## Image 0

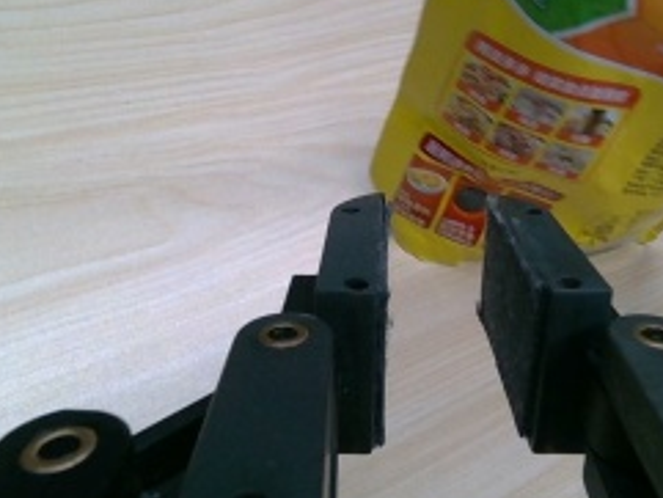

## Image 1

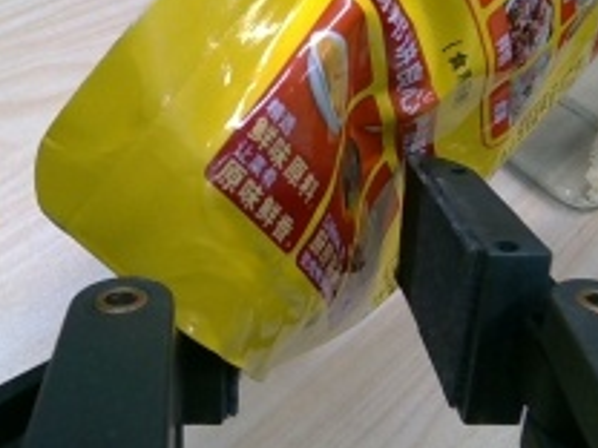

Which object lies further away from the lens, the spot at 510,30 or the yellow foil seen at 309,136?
The spot at 510,30.
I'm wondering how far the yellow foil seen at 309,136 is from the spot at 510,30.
Roughly 49 millimetres.
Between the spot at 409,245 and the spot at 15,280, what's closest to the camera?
The spot at 409,245.
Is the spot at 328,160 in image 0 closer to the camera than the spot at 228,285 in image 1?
No.
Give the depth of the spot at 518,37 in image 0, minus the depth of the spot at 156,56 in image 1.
74 millimetres.
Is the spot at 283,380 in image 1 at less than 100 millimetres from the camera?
No.
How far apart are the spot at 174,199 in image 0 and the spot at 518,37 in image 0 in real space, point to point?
Roughly 131 millimetres.
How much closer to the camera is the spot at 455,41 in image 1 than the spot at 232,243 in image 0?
112 millimetres.
